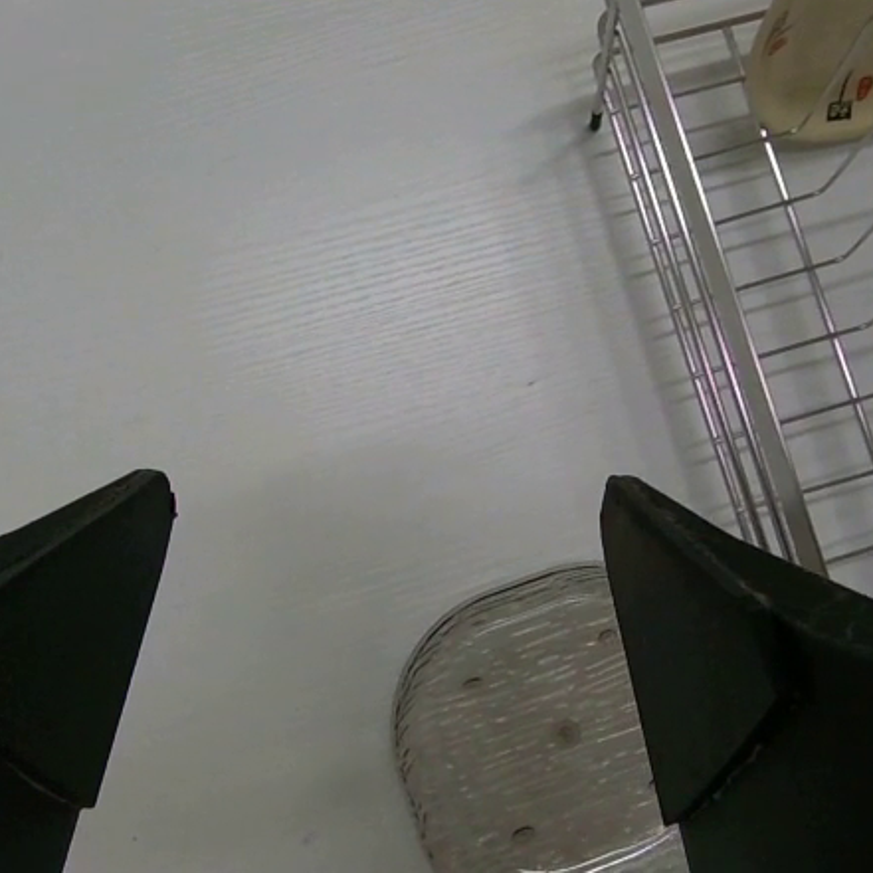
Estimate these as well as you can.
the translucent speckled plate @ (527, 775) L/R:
right
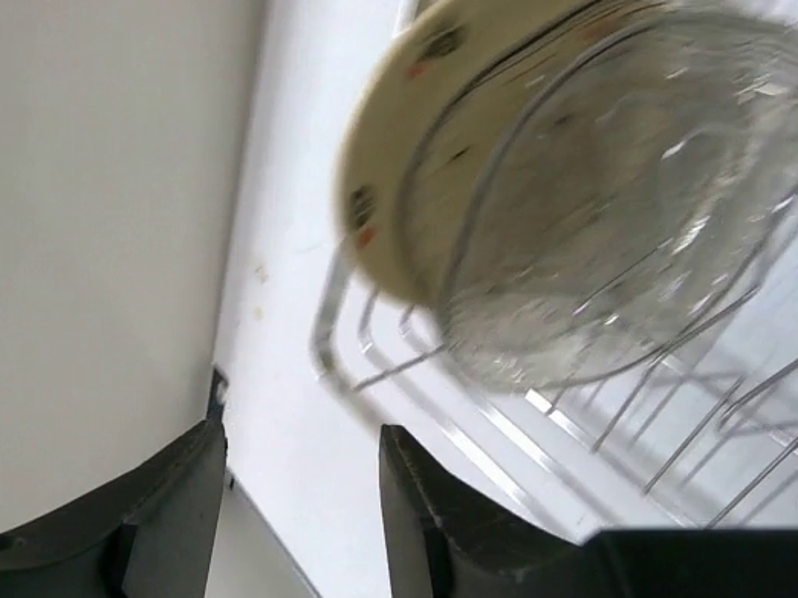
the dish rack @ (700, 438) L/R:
right
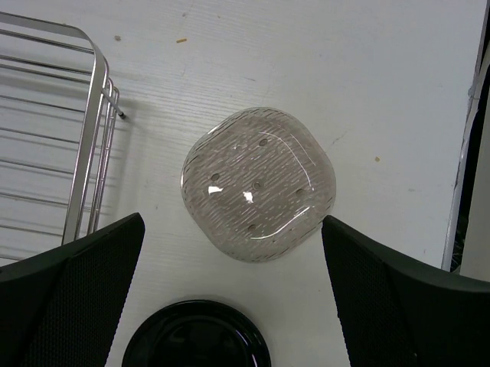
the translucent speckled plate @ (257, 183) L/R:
right
